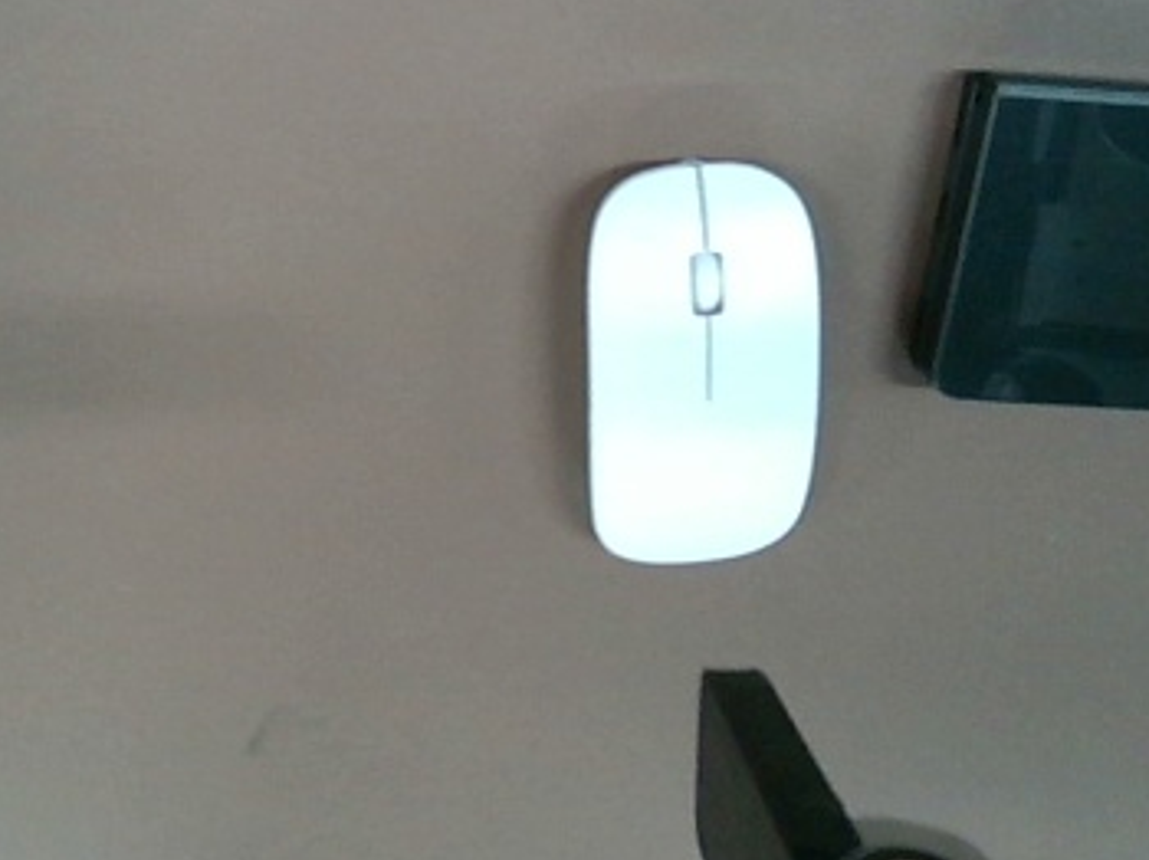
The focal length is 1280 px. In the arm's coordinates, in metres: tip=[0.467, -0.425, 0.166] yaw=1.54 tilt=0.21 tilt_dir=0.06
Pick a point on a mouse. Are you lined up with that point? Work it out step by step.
Mouse: pixel (704, 323)
Where the gripper would land: (350, 299)
Offset right in the image ≈ 0.086 m
Offset up in the image ≈ 0.000 m
Image right, in the arm's axes = (cos(yaw), sin(yaw)) = (cos(1.54), sin(1.54)) = (0.031, 1.000)
Image up, in the arm's axes = (-sin(yaw), cos(yaw)) = (-1.000, 0.031)
Move = offset right · image right + offset up · image up = 0.086 · (0.031, 1.000) + 0.000 · (-1.000, 0.031) = (0.003, 0.086) m
New position = tip + move = (0.467, -0.425) + (0.003, 0.086) = (0.470, -0.339) m
Length of the move = √(0.003² + 0.086²) = 0.086 m
Lined up (within 0.02 m)? 0.086 ≥ 0.02, so no
